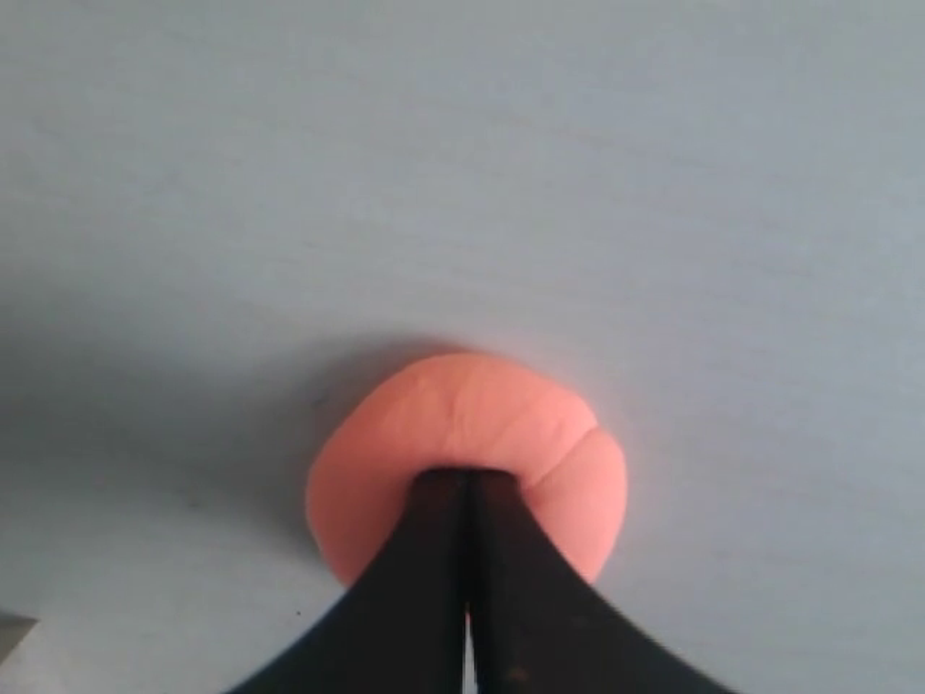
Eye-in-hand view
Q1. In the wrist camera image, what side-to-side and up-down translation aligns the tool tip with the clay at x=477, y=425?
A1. Right: 0.001 metres and up: 0.019 metres

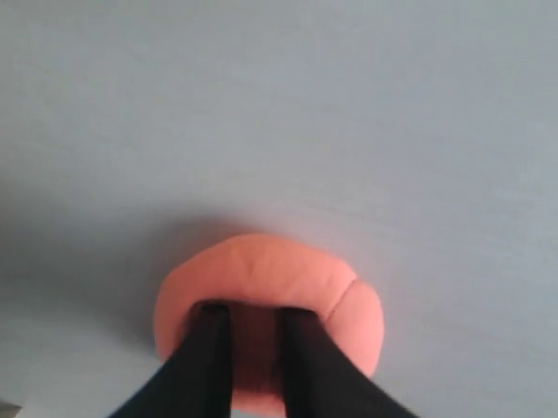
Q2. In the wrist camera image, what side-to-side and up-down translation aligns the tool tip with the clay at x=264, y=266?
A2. Right: 0.001 metres and up: 0.021 metres

